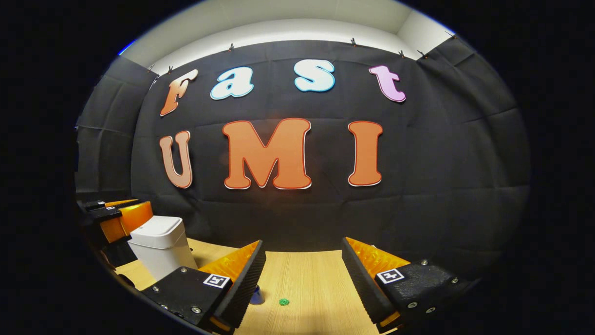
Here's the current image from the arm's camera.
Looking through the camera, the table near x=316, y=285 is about 0.410 m away.
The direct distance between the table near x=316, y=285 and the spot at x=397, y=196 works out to 0.550 m.
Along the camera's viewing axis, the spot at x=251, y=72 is 0.619 m out.
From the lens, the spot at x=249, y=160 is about 0.604 m away.
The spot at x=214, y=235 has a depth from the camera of 0.665 m.
